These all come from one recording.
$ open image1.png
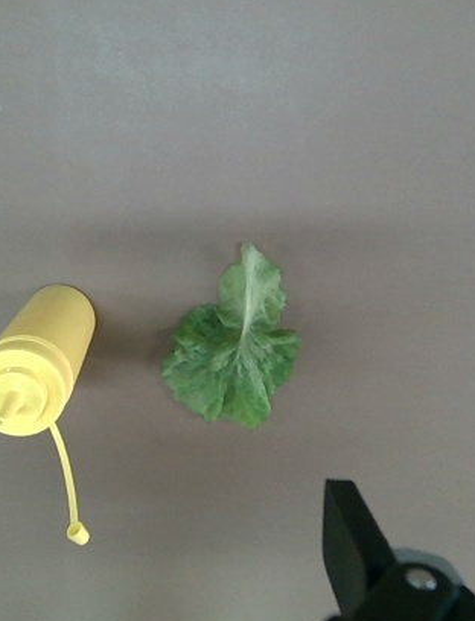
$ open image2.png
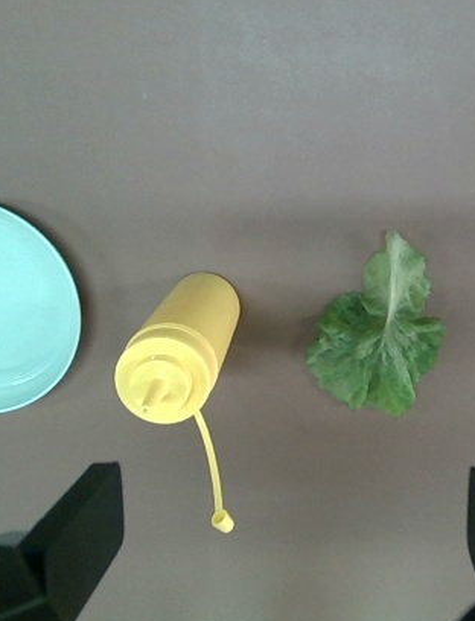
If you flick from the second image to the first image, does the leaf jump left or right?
left
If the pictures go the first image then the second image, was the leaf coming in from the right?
no
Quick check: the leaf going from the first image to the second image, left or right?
right
